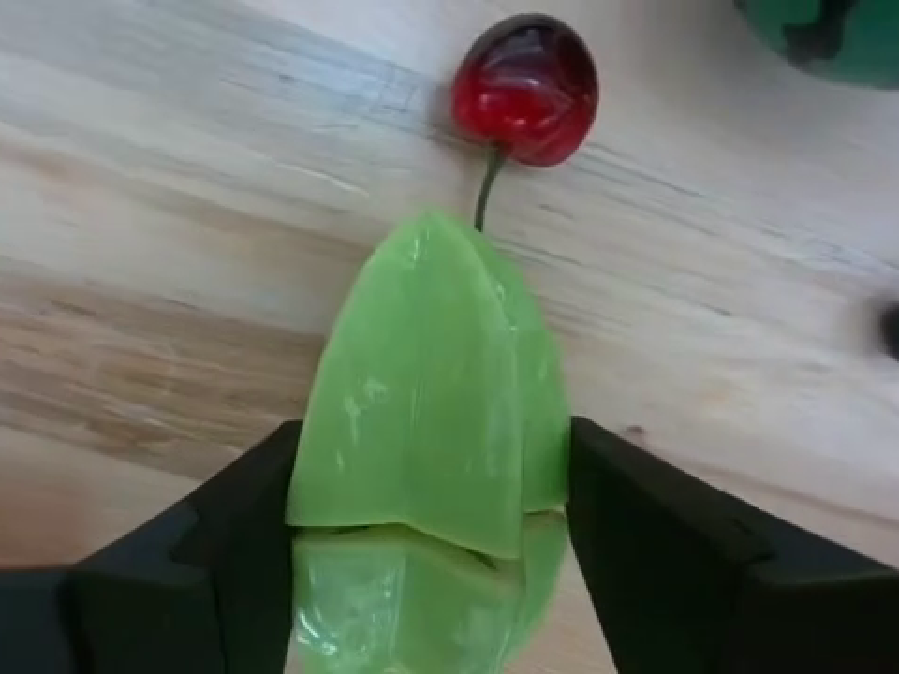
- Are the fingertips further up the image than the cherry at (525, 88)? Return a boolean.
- false
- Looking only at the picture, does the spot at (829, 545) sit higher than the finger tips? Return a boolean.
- false
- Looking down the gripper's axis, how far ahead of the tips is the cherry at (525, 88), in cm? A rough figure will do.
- 1 centimetre
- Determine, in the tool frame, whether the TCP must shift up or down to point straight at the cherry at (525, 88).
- up
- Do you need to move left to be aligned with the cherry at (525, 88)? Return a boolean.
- false
